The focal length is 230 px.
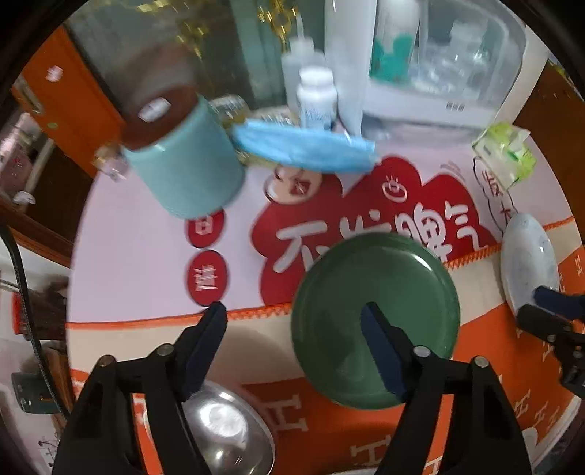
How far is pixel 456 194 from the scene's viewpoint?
0.817 feet

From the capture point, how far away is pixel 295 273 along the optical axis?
0.232 meters

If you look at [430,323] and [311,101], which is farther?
[311,101]

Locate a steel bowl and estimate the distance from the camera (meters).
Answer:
[219, 428], 0.148 meters

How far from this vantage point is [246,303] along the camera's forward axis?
22.5 centimetres

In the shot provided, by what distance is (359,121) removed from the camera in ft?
0.748

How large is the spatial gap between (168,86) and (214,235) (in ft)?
0.969

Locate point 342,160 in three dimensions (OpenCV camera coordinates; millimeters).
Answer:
(62, -103, 249)

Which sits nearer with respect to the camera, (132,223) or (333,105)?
(333,105)

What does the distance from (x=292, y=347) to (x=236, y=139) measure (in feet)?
0.797

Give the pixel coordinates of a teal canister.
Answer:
(183,172)

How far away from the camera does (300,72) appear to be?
0.212 metres

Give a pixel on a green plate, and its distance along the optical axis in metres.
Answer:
(341, 310), 0.205 metres

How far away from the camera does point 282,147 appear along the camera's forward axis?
0.249 metres

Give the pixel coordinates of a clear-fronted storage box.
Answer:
(439, 73)

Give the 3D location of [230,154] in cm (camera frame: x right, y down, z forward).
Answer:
(-6.9, -10.7, 23.6)

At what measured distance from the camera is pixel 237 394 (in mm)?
139

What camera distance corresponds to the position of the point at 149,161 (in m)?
0.161

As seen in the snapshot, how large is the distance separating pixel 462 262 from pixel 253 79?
1.412 ft

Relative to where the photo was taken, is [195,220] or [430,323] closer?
[430,323]

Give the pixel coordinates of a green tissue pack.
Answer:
[505,154]

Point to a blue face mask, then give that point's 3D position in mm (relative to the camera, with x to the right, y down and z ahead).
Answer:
[304, 150], at (15, -115, 248)

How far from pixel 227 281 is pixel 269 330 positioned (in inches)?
2.75
